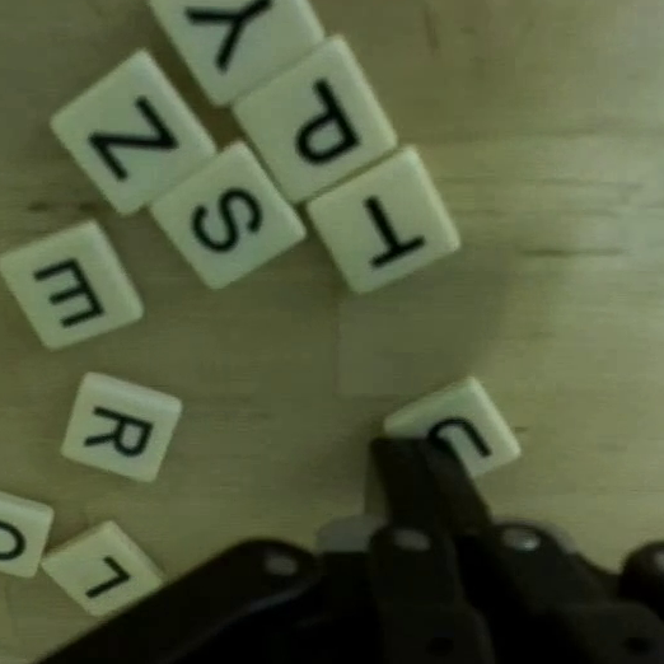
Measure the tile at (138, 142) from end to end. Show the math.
Real size: about 1.8 cm
Opposite edges: (96, 84), (170, 186)
Apparent size = sqrt((170 - 96)^2 + (186 - 84)^2) = 126 px
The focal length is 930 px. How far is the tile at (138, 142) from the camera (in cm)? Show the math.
Depth = focal length * real size / apparent size = 930 * 1.8 / 126 = 13.3 cm
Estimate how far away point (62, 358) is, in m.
0.169
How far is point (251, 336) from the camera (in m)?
0.164
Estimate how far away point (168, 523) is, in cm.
18.9
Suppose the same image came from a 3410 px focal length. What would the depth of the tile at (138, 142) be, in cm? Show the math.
Depth = focal length * real size / apparent size = 3410 * 1.8 / 126 = 48.7 cm
